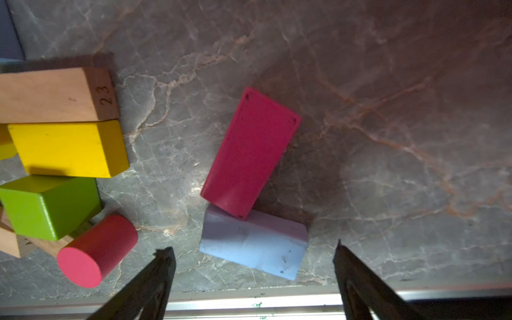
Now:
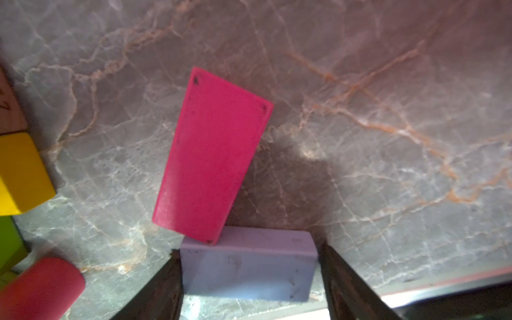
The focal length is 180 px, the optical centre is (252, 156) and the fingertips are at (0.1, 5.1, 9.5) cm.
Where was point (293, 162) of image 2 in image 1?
[311, 163]
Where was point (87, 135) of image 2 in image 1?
[158, 126]
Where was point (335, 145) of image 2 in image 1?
[348, 154]
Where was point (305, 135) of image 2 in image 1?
[324, 143]
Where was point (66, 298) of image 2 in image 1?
[122, 249]
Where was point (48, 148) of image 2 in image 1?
[130, 133]
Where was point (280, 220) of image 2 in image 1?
[296, 209]
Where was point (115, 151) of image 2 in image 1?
[176, 140]
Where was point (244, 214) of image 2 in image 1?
[267, 201]
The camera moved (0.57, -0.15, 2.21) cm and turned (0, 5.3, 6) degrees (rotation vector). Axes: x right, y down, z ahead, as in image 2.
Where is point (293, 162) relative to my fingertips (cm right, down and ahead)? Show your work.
In image 1: (311, 163)
Lens distortion: small
Corrected for the turn = (311, 163) rotated by (0, -5.3, -6) degrees = (293, 158)
Disparity in y = 158 - 162 = -4 px, too small to triangulate
Estimated depth ≈ 8.0 cm
Right of the camera = (x - centre x) * depth / focal length = (293 - 252) * 8.0 / 180 = 1.8 cm
Down from the camera = (y - centre y) * depth / focal length = (162 - 156) * 8.0 / 180 = 0.3 cm
Offset = (right, down, depth) - fingertips = (1.8, 0.3, 8.0) - (0.1, 5.1, 9.5) = (1.7, -4.8, -1.5) cm
Between the fingers? no
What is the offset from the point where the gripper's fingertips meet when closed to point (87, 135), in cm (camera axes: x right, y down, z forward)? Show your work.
In image 1: (158, 126)
Lens distortion: small
Corrected for the turn = (158, 126) rotated by (0, -5.3, -6) degrees = (133, 136)
Disparity in x = 133 - 87 = 46 px
Pixels from centre = 133 - 252 = -119 px
Depth = (focal length * move right - pixels from centre * move ahead) / disparity = (180 * 0.57 - (-119) * 2.21) / 46 = (102.6 - (-262.99)) / 46 = 365.59 / 46 = 7.9 cm
Right of the camera = (x - centre x) * depth / focal length = (87 - 252) * 7.9 / 180 = -7.2 cm
Down from the camera = (y - centre y) * depth / focal length = (135 - 156) * 7.9 / 180 = -0.9 cm
Offset = (right, down, depth) - fingertips = (-7.2, -0.9, 7.9) - (0.1, 5.1, 9.5) = (-7.3, -6.0, -1.6) cm
Between the fingers? no
